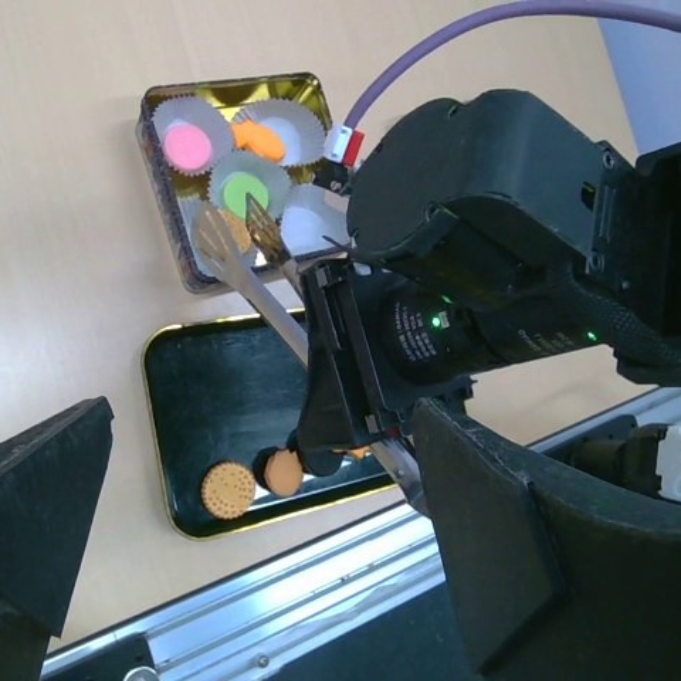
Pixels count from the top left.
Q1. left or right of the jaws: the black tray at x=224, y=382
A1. My answer: left.

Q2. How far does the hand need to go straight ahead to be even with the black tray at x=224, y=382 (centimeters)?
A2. About 21.1 cm.

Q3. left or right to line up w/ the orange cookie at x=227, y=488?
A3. Left, that's it.

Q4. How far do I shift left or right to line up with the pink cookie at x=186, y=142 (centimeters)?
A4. Just about 8.0 cm to the left.

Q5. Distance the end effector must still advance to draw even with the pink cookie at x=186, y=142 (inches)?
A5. Approx. 14.9 in.

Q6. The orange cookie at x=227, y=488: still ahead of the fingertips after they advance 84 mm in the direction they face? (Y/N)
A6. Y

